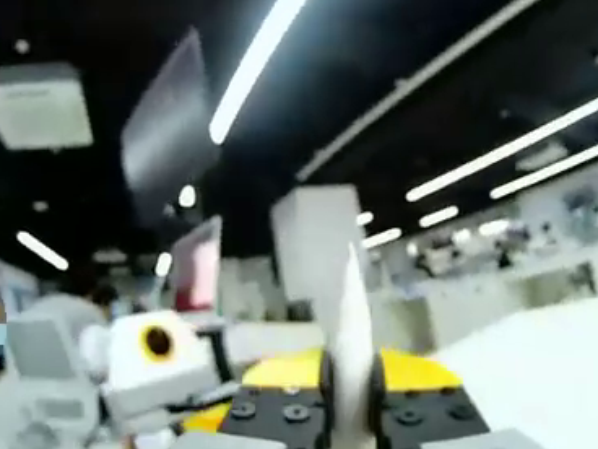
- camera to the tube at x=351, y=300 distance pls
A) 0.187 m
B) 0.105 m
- B) 0.105 m
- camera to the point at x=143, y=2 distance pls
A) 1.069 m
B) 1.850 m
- B) 1.850 m
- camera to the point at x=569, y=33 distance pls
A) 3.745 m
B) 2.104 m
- B) 2.104 m
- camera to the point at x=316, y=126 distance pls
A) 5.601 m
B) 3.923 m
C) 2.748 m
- B) 3.923 m
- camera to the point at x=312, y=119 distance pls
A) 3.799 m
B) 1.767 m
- A) 3.799 m
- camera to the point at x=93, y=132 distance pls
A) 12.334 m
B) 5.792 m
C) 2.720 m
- C) 2.720 m
